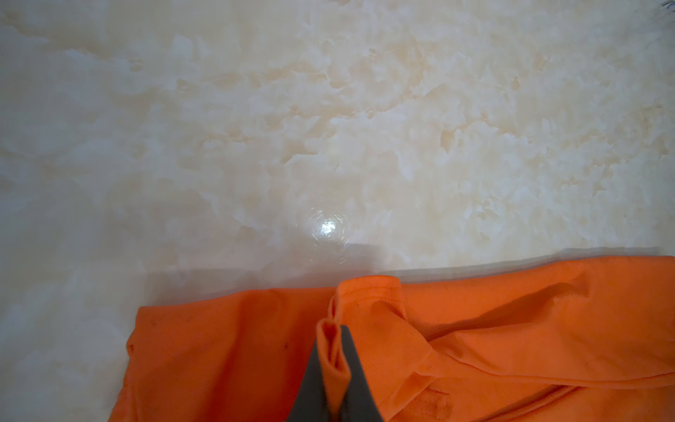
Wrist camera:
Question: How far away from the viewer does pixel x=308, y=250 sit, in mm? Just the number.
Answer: 173

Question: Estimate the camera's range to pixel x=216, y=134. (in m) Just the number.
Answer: 0.162

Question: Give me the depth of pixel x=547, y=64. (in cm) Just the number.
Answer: 26.4

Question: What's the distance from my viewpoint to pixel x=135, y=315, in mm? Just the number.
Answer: 141

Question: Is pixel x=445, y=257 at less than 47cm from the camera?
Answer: yes

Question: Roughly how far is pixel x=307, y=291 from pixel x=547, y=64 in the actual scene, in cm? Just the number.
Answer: 34.3

